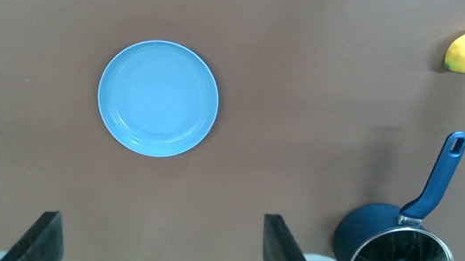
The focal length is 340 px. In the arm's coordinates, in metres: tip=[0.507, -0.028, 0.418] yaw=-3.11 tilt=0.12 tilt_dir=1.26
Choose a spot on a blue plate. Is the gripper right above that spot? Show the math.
Blue plate: at (157, 89)
Spot straight below the gripper: (190, 75)
Error right in the image ≈ -0.055 m
Error up in the image ≈ -0.023 m
Image right, in the arm's axes = (cos(yaw), sin(yaw)) = (cos(-3.11), sin(-3.11)) = (-1.000, -0.032)
Image up, in the arm's axes = (-sin(yaw), cos(yaw)) = (0.032, -1.000)
Move = error right × image right + error up × image up = -0.055 × (-1.000, -0.032) + (-0.023) × (0.032, -1.000) = (0.054, 0.025) m
New position = tip + move = (0.507, -0.028) + (0.054, 0.025) = (0.561, -0.003) m
Length of the move = √(0.054² + 0.025²) = 0.060 m
Lined up (within 0.02 m)? 0.060 ≥ 0.02, so no
